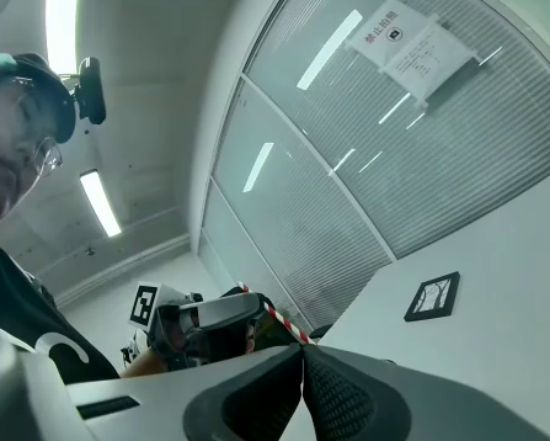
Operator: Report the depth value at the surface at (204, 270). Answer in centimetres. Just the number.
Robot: 353.4
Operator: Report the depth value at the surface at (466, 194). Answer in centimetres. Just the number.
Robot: 52.8
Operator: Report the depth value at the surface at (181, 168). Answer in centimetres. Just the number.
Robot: 269.5
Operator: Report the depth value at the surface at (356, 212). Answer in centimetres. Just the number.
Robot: 94.5
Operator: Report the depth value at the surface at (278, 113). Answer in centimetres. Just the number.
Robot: 114.9
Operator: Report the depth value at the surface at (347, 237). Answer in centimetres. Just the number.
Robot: 102.4
